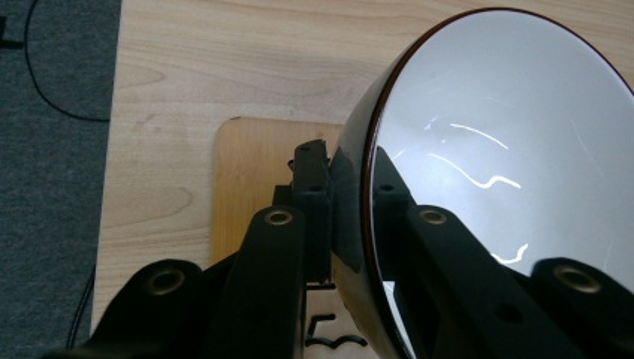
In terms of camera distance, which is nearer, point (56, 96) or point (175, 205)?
point (175, 205)

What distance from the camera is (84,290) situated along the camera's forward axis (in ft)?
2.668

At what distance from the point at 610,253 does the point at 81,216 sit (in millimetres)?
1019

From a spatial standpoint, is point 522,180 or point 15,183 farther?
point 15,183

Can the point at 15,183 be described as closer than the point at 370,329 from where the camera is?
No

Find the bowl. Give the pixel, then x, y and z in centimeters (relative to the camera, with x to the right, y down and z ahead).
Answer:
(509,150), at (10.1, -1.5, 16.8)

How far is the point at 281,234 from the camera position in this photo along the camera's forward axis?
73mm

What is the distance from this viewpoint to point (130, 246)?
152 millimetres

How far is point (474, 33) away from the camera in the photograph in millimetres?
121

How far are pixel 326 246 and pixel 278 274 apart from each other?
0.091ft

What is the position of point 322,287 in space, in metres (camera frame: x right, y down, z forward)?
(0.004, 0.057, 0.168)

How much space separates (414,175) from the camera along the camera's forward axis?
0.163 meters

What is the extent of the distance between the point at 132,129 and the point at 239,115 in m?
0.054

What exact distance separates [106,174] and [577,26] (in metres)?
0.353

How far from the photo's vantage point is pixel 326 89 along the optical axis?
19.2 centimetres

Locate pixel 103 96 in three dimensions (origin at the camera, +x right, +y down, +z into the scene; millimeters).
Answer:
(-592, -230, 898)

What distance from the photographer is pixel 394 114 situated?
0.483 ft

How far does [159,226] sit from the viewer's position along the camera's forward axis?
0.157 meters
